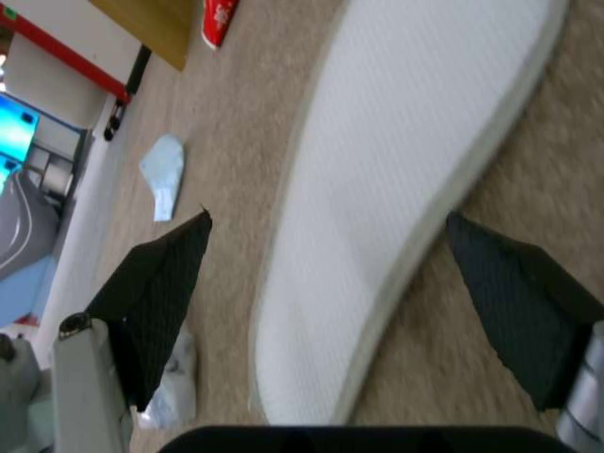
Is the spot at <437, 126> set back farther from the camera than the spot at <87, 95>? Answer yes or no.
no
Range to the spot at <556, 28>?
about 12.4 cm
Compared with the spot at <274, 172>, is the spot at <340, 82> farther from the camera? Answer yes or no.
no
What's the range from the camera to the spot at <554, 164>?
about 12.0 cm
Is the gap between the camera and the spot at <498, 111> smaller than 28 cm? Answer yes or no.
yes
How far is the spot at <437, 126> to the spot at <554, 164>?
about 4.6 cm
